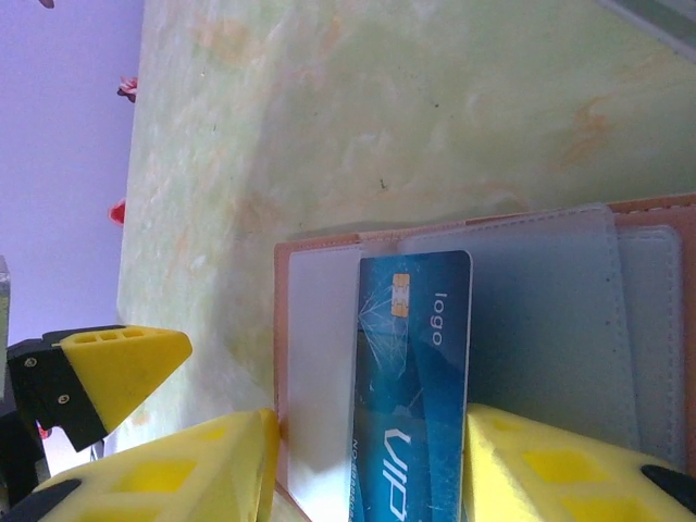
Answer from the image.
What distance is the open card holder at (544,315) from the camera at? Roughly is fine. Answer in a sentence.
Along the camera's viewing axis, the open card holder at (544,315) is 90 mm out.
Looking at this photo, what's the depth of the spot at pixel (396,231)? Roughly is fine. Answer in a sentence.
The spot at pixel (396,231) lies at roughly 135 mm from the camera.
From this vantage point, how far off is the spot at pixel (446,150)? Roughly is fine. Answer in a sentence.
Relative to the camera, the spot at pixel (446,150) sits at a depth of 122 mm.
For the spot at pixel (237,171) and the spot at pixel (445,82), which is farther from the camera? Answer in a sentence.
Comparing how far the spot at pixel (237,171) and the spot at pixel (445,82) are from the camera, the farther is the spot at pixel (237,171).
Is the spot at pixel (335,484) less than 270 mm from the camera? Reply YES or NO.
YES
